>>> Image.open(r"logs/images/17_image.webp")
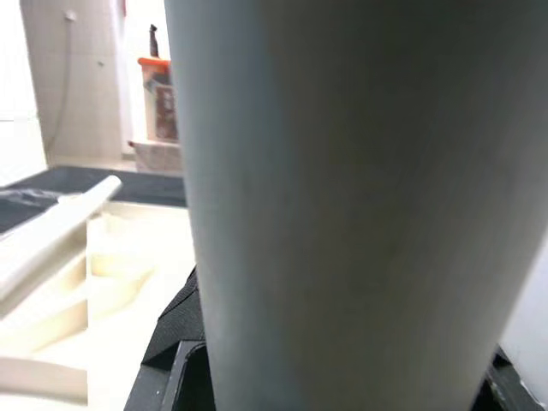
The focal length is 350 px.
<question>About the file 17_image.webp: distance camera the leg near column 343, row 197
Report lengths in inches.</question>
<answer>1.6 in</answer>
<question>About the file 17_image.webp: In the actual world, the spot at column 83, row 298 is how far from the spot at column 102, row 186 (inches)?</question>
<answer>9.5 in</answer>
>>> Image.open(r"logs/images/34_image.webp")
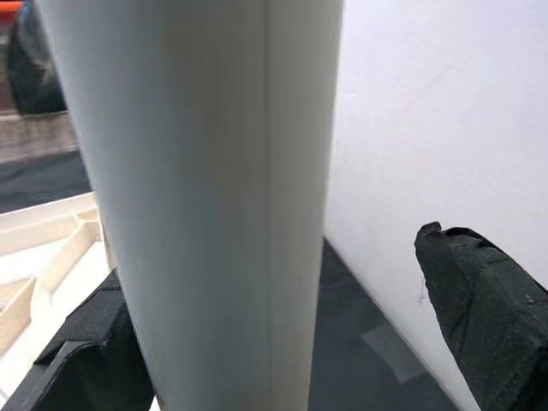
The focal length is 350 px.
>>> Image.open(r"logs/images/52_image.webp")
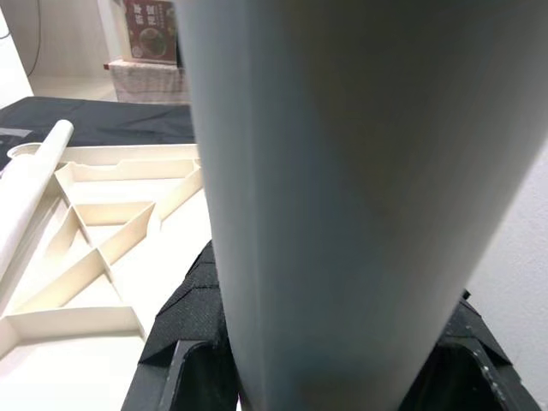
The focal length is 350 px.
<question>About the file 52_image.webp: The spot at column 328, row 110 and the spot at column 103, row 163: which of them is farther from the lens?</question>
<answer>the spot at column 103, row 163</answer>
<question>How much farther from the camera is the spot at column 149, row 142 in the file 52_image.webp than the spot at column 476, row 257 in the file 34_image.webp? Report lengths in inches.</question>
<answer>21.3 in</answer>
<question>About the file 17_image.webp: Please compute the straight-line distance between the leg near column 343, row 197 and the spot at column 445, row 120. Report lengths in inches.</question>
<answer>0.5 in</answer>
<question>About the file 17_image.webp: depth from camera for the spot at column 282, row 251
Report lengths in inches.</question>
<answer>1.8 in</answer>
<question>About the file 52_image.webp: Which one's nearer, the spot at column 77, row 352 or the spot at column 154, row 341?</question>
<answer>the spot at column 154, row 341</answer>
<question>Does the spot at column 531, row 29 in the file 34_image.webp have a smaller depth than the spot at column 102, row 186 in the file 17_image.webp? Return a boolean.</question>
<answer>true</answer>
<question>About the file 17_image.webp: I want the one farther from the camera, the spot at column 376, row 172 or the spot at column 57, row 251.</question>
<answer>the spot at column 57, row 251</answer>
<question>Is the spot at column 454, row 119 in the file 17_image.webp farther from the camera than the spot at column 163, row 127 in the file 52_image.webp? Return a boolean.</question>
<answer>false</answer>
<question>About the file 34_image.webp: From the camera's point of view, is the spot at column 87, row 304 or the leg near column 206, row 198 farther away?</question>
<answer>the spot at column 87, row 304</answer>
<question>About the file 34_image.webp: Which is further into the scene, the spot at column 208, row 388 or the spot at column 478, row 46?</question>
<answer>the spot at column 478, row 46</answer>
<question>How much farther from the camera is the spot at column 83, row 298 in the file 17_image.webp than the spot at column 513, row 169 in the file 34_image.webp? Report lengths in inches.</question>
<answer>4.2 in</answer>
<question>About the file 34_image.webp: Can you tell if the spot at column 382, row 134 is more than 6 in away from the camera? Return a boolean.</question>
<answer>true</answer>
